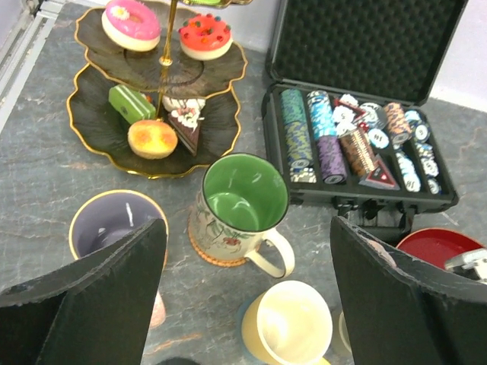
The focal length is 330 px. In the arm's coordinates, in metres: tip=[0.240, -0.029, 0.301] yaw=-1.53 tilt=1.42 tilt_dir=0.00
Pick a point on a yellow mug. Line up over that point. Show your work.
Yellow mug: pixel (296, 323)
Where the gripper would land: (180, 318)
Gap right in the picture ≈ 0.118 m
Gap up in the picture ≈ -0.011 m
Picture right, in the arm's axes = (cos(yaw), sin(yaw)) = (cos(-1.53), sin(-1.53)) = (0.041, -0.999)
Picture up, in the arm's axes = (-sin(yaw), cos(yaw)) = (0.999, 0.041)
Move = gap right × picture right + gap up × picture up = 0.118 × (0.041, -0.999) + (-0.011) × (0.999, 0.041) = (-0.006, -0.118) m
Target = tip + move = (0.240, -0.029) + (-0.006, -0.118) = (0.234, -0.147) m
Distance to move = √((-0.006)² + (-0.118)²) = 0.118 m
Lined up already (within 0.02 m)? 0.118 ≥ 0.02, so no
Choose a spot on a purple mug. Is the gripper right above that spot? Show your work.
Purple mug: pixel (113, 223)
Where the gripper would land: (180, 318)
Gap right in the picture ≈ -0.087 m
Gap up in the picture ≈ 0.083 m
Picture right, in the arm's axes = (cos(yaw), sin(yaw)) = (cos(-1.53), sin(-1.53)) = (0.041, -0.999)
Picture up, in the arm's axes = (-sin(yaw), cos(yaw)) = (0.999, 0.041)
Move = gap right × picture right + gap up × picture up = -0.087 × (0.041, -0.999) + 0.083 × (0.999, 0.041) = (0.079, 0.090) m
Target = tip + move = (0.240, -0.029) + (0.079, 0.090) = (0.319, 0.061) m
Distance to move = √(0.079² + 0.090²) = 0.120 m
Lined up (within 0.02 m)? 0.120 ≥ 0.02, so no
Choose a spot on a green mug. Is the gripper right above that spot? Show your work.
Green mug: pixel (243, 194)
Where the gripper would land: (180, 318)
Gap right in the picture ≈ 0.066 m
Gap up in the picture ≈ 0.159 m
Picture right, in the arm's axes = (cos(yaw), sin(yaw)) = (cos(-1.53), sin(-1.53)) = (0.041, -0.999)
Picture up, in the arm's axes = (-sin(yaw), cos(yaw)) = (0.999, 0.041)
Move = gap right × picture right + gap up × picture up = 0.066 × (0.041, -0.999) + 0.159 × (0.999, 0.041) = (0.162, -0.059) m
Target = tip + move = (0.240, -0.029) + (0.162, -0.059) = (0.402, -0.088) m
Distance to move = √(0.162² + (-0.059)²) = 0.172 m
Lined up (within 0.02 m)? 0.172 ≥ 0.02, so no
